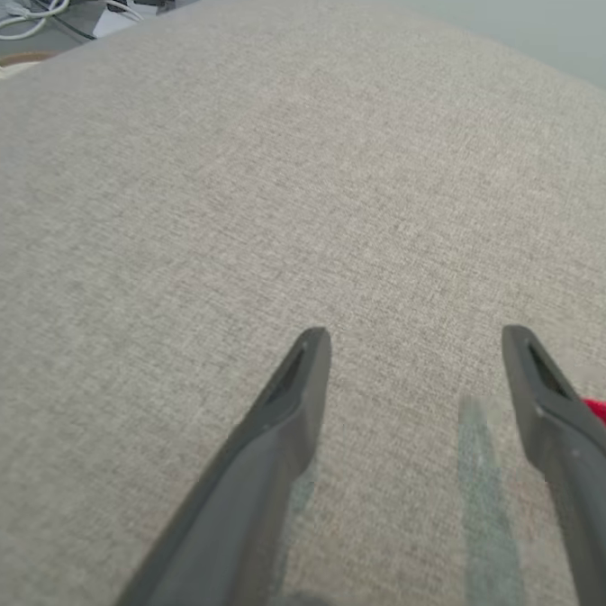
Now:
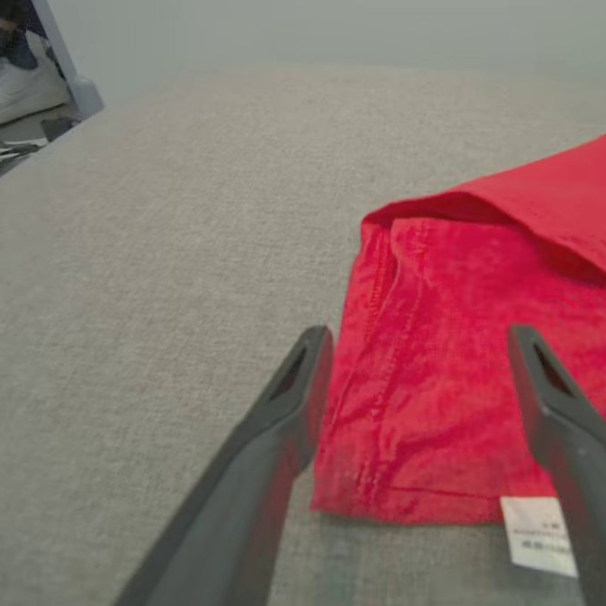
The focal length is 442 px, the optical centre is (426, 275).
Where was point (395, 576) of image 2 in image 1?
out of view
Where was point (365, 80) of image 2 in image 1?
[535, 104]
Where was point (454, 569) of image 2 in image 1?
out of view
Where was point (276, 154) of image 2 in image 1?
[379, 229]
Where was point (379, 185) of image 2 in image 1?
hidden
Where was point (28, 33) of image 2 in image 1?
out of view
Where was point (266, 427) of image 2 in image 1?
on the gripper
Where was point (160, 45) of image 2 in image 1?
out of view
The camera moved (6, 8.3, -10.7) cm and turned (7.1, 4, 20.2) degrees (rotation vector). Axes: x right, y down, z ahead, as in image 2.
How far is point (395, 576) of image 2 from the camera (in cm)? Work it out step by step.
Match in image 1: out of view, so can't triangulate
Estimated depth ≈ 12.8 cm
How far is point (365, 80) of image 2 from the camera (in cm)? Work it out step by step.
Match in image 1: (535, 104)
Lens distortion: small
With the camera's turn undone = (535, 104) rotated by (-7.1, -4, -20.2) degrees = (447, 145)
Shift in x = 447 - 365 = 82 px
Pixels from centre = 447 - 426 = 21 px
Depth = (focal length · move right - pixels from centre · move ahead) / shift = (442 · 6 - 21 · (-10.7)) / 82 = (2652 - (-224.7)) / 82 = 2876.7 / 82 = 35.1 cm
